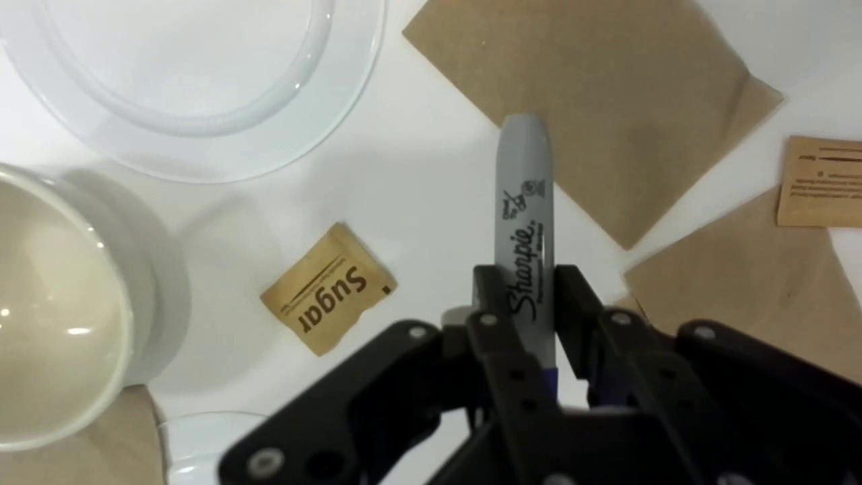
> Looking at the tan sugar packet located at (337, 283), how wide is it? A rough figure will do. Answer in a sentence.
The breadth of the tan sugar packet located at (337, 283) is about 61 millimeters.
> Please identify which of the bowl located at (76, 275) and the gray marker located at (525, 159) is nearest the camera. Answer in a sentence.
Of the bowl located at (76, 275) and the gray marker located at (525, 159), the camera is closer to the gray marker.
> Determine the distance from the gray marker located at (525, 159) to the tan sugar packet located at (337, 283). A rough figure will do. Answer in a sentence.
A straight line from the gray marker located at (525, 159) to the tan sugar packet located at (337, 283) would be 138 millimeters long.
